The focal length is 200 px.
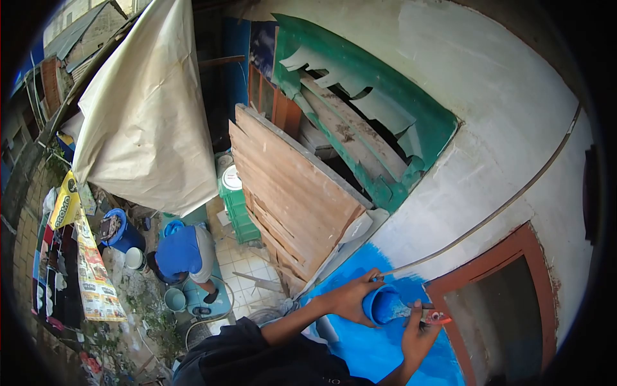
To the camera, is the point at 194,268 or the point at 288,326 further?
the point at 194,268

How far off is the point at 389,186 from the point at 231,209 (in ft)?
5.69

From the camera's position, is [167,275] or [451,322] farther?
[167,275]

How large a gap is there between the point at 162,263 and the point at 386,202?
196.1 centimetres

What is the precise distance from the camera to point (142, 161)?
1.11 m

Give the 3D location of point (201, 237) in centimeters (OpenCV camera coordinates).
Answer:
(-83.8, 37.3, 155.6)

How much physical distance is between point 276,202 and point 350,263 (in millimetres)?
488

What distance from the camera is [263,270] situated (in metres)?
2.40

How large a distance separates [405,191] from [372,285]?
271 mm

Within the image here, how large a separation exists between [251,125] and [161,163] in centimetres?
87.5

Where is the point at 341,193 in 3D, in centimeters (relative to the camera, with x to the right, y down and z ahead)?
(14.5, -0.5, 63.5)

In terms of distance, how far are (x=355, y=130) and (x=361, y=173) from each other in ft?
0.48

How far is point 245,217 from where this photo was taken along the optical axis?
7.113 ft

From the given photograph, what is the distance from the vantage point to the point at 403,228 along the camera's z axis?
20.06 inches

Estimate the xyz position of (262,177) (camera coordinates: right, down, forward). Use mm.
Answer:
(-178, -90, 998)

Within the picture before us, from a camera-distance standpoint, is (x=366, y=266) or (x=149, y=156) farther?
(x=149, y=156)

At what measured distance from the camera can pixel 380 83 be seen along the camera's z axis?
0.43 meters

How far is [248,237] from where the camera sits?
250.5 cm

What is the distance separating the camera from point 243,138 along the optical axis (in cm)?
93.2

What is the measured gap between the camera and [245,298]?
2.15 meters

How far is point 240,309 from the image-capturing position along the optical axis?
2.06 m

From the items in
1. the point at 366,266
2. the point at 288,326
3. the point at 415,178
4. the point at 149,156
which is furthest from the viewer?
the point at 149,156

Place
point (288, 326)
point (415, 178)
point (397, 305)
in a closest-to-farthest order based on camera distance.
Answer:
point (397, 305)
point (288, 326)
point (415, 178)
